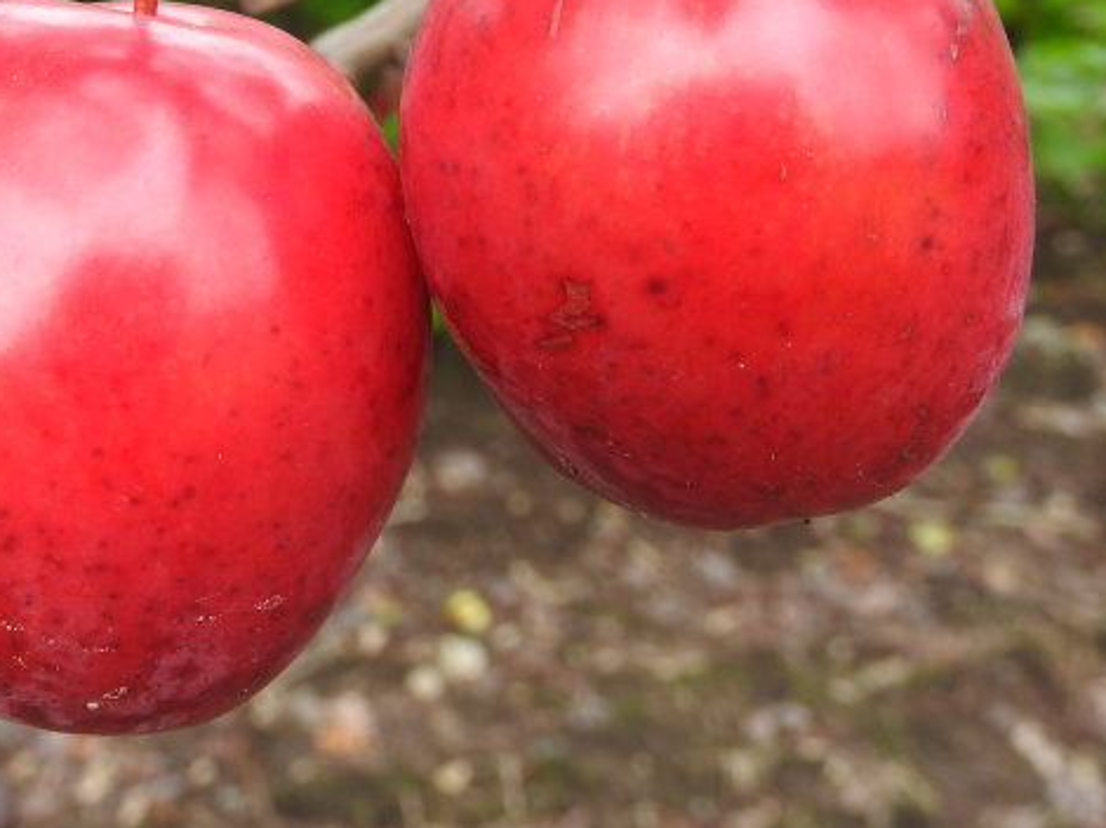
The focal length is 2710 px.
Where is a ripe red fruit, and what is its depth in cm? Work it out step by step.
Position in the image: (83, 358)
Opposite edges: (69, 725), (104, 12)
Size in the image = sqrt((104 - 69)^2 + (725 - 12)^2) = 714 px
Physical size: about 3.4 cm
Depth = focal length * physical size / size in the image = 2710 * 3.4 / 714 = 12.9 cm
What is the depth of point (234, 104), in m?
0.131
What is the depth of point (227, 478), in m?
0.127
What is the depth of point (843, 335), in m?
0.126
